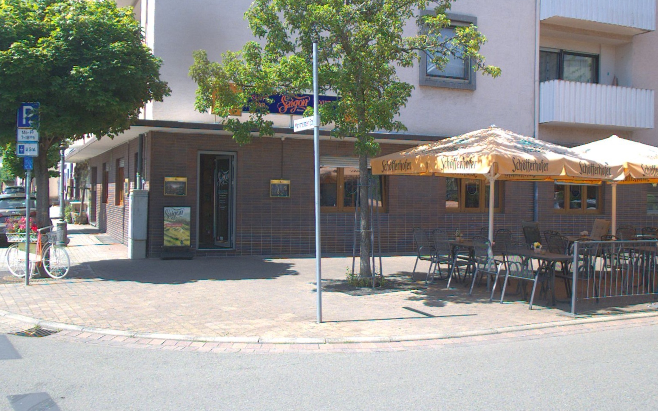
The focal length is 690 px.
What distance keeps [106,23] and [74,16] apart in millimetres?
626

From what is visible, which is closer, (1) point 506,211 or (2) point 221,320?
(2) point 221,320

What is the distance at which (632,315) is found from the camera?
10042 mm

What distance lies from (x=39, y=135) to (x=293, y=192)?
659 centimetres

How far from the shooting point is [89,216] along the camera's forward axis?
1171 inches

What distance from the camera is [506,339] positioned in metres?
8.46

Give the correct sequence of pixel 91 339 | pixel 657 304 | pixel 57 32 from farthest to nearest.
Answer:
pixel 57 32
pixel 657 304
pixel 91 339

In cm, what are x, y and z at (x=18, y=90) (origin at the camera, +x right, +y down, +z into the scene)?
(-527, -186, 1152)

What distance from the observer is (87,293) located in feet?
35.6

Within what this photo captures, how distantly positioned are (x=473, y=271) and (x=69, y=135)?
7.67 m

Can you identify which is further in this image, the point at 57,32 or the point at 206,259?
the point at 206,259

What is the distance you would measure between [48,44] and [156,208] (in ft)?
15.6

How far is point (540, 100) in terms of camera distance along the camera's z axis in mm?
19648

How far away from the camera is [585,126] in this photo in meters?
20.4

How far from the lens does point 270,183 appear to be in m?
16.4

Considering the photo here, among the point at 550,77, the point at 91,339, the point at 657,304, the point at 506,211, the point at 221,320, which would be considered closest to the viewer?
the point at 91,339

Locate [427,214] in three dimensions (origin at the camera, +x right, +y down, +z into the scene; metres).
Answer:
(2.62, 0.23, 18.25)

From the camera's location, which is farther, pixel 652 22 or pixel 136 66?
pixel 652 22

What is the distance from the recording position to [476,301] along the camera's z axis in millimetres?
10724

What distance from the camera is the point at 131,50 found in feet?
40.8

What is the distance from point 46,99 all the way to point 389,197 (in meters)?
8.99

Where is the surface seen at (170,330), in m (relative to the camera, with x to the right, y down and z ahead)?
(-1.94, 1.46, 8.43)

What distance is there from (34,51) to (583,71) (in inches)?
664
